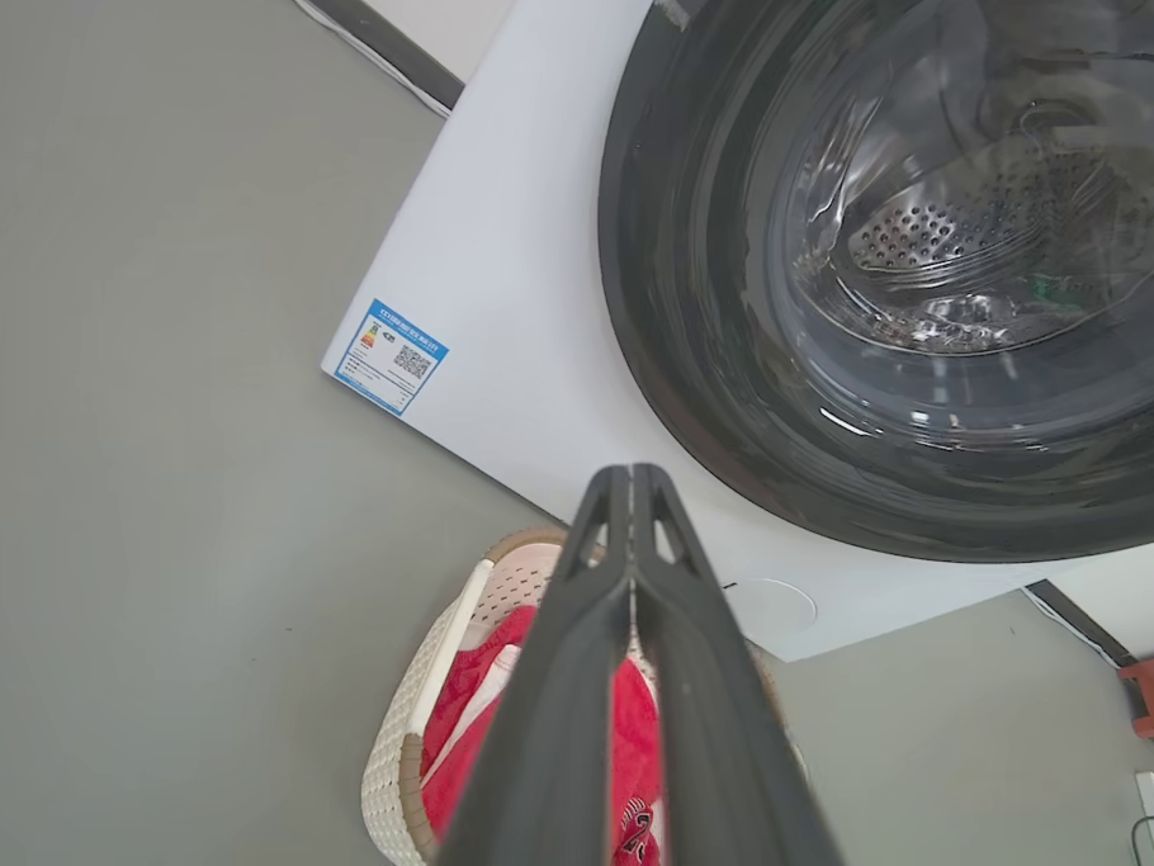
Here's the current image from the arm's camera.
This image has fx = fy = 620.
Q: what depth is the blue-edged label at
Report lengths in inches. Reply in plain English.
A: The camera is separated from the blue-edged label by 22.0 inches.
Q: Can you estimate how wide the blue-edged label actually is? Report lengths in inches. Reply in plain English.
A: Width-wise, the blue-edged label comes in at 2.9 inches.
